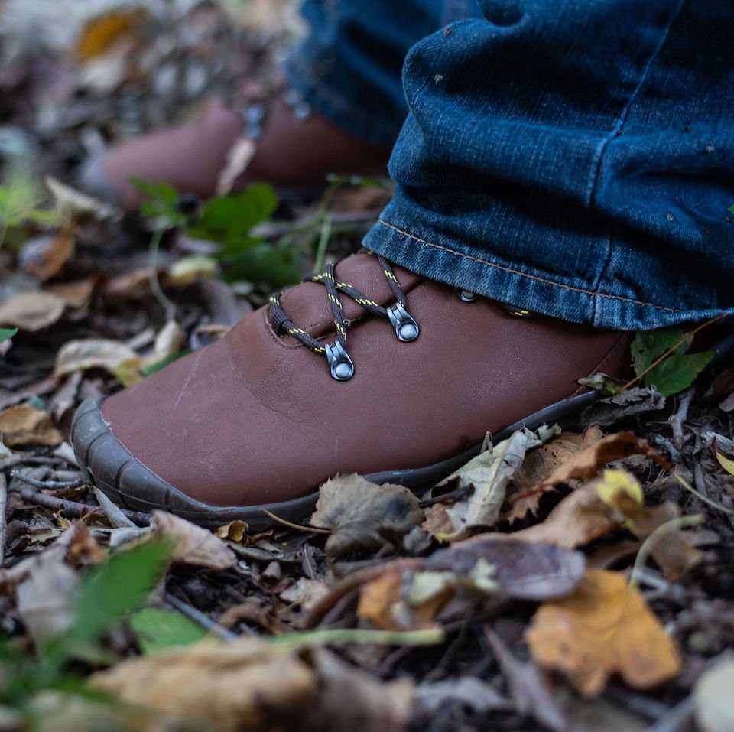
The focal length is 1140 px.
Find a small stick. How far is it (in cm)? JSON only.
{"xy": [76, 506], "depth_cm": 55.5}
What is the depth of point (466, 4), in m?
0.740
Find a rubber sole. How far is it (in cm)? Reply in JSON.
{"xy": [170, 499], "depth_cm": 53.8}
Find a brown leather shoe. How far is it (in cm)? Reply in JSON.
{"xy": [335, 395], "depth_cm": 53.9}
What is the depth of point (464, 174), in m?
0.531
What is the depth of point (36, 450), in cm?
61.5
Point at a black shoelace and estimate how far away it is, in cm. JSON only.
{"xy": [342, 323], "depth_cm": 54.2}
